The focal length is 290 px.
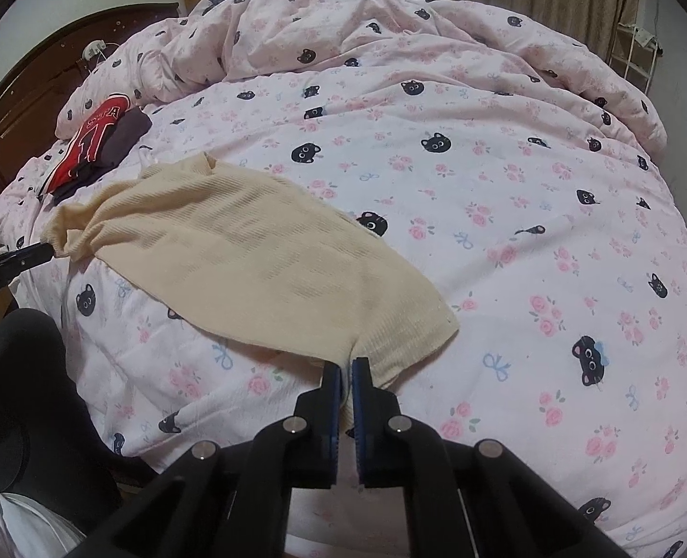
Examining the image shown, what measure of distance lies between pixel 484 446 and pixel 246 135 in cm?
35.7

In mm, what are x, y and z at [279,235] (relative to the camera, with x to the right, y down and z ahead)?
(-44, -30, 197)

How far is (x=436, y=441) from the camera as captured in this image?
0.226 ft

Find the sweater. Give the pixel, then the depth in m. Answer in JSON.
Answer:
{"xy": [257, 247], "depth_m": 0.196}

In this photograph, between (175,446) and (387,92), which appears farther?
(387,92)

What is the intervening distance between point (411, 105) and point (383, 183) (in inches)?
6.59

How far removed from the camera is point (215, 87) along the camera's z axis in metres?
0.484

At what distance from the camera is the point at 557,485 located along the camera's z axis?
4.21 inches

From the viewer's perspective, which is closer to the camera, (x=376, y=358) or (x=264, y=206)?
(x=376, y=358)

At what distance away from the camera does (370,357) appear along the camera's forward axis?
0.490 ft

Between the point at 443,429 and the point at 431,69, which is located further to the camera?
the point at 431,69

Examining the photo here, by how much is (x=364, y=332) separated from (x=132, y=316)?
174 mm

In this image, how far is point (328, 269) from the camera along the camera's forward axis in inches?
7.12

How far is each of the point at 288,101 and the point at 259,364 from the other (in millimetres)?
405

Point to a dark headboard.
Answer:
[28,103]

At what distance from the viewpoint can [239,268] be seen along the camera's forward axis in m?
0.192

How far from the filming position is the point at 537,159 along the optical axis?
270 millimetres

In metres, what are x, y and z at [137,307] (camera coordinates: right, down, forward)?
(-0.156, 0.020, 0.183)

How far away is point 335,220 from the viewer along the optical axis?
0.199 m
